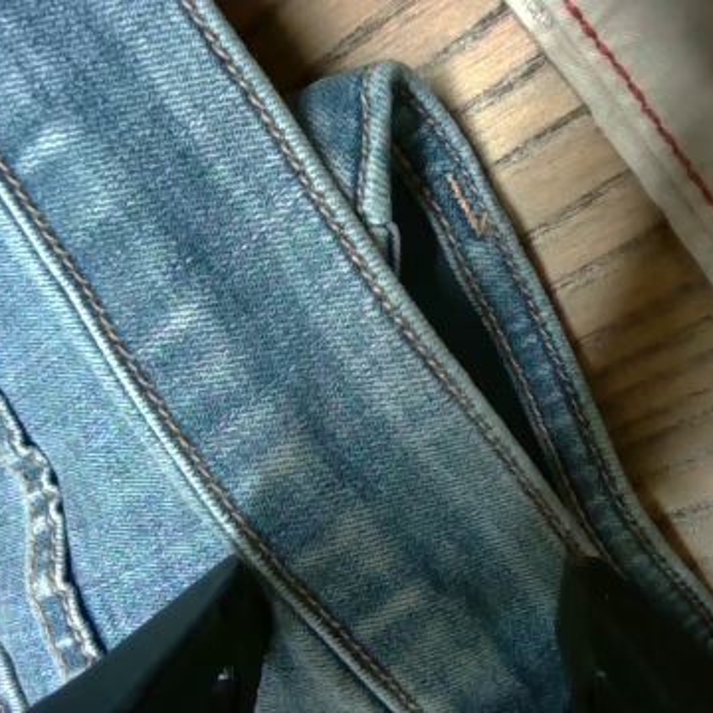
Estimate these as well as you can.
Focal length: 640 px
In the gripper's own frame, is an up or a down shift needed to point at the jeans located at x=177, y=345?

up

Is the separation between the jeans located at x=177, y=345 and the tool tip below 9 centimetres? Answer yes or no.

yes

